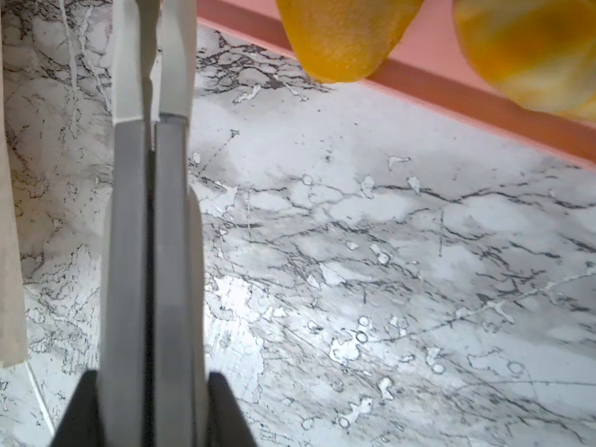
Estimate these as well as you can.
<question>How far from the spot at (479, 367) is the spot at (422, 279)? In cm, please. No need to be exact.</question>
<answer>Looks like 4 centimeters.</answer>
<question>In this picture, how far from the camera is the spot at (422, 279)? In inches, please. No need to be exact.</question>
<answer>Maybe 9 inches.</answer>
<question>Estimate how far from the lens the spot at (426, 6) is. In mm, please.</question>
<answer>I'd say 196 millimeters.</answer>
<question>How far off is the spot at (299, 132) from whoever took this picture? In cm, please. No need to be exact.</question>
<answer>Its depth is about 22 centimeters.</answer>
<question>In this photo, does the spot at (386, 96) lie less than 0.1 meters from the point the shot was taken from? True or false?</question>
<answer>false</answer>
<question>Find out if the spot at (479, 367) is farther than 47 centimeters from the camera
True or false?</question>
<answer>false</answer>
